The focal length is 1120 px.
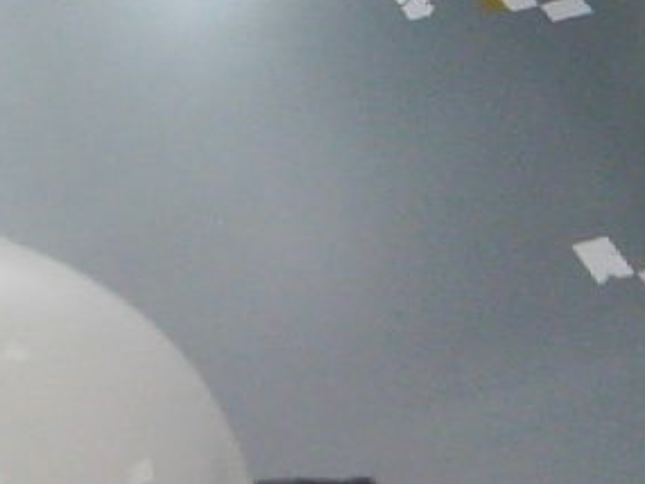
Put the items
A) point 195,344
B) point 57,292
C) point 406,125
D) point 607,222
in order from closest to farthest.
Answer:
point 57,292 → point 195,344 → point 607,222 → point 406,125

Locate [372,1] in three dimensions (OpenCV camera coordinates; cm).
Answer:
(7.3, -36.8, 172.5)

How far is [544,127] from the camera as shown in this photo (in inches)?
59.65

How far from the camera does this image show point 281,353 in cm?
127.2

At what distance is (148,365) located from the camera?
0.453 feet

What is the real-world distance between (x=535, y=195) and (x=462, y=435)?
37.0 centimetres

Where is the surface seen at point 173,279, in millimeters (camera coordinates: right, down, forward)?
(-183, 46, 1355)

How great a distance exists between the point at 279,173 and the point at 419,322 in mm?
303

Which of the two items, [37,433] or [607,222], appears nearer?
[37,433]

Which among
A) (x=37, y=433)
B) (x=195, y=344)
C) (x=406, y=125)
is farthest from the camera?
(x=406, y=125)

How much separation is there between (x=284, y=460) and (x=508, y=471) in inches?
8.96

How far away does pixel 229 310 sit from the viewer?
4.320 ft

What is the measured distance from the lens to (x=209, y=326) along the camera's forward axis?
1.302 m

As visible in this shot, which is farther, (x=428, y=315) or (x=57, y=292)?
(x=428, y=315)

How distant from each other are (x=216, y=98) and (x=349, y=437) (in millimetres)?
598

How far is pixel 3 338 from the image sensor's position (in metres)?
0.106

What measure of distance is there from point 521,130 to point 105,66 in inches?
23.96

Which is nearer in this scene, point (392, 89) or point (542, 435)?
point (542, 435)

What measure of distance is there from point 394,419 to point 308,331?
152 millimetres

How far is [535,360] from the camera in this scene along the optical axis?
1259 millimetres

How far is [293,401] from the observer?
1228 mm

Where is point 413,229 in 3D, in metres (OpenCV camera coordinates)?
(0.110, -0.016, 1.398)

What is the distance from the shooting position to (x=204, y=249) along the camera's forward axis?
1.385 m
